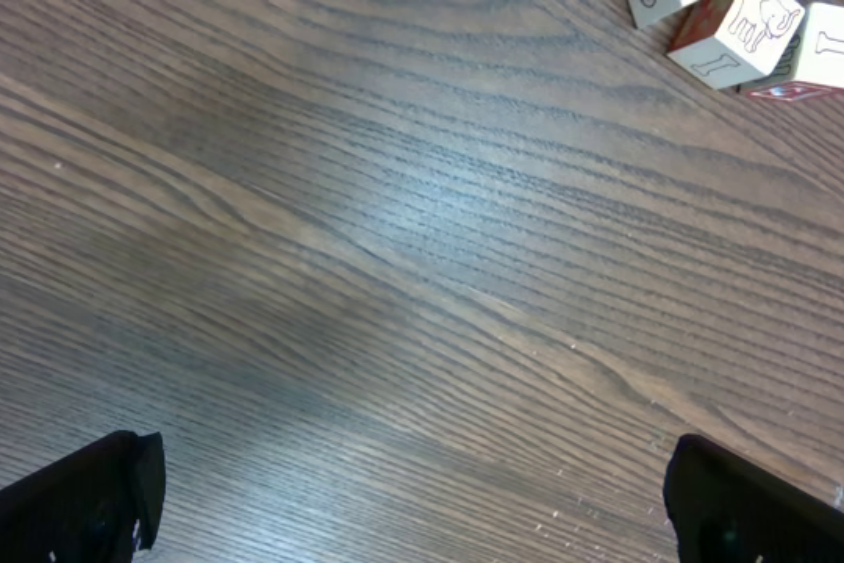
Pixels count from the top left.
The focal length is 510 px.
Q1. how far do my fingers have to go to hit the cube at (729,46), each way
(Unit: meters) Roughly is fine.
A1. 0.13 metres to the right / 0.07 metres up / 0.15 metres forward

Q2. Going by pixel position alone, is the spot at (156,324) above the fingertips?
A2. yes

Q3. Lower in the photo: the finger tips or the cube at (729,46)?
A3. the finger tips

